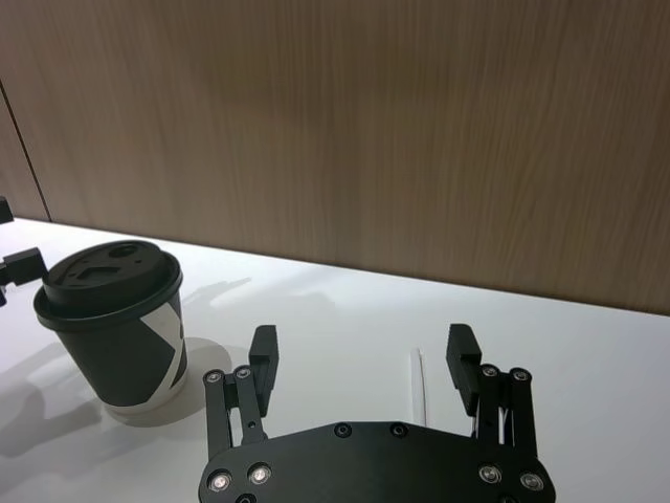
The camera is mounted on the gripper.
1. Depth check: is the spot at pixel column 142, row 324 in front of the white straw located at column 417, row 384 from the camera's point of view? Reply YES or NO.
YES
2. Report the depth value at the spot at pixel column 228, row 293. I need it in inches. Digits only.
17.1
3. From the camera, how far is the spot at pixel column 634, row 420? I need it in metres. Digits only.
0.292
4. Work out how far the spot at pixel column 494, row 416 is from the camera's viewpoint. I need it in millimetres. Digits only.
135
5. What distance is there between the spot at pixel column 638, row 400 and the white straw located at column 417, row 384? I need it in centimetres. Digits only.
16.6
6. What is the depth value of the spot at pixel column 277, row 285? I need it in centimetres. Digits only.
44.6
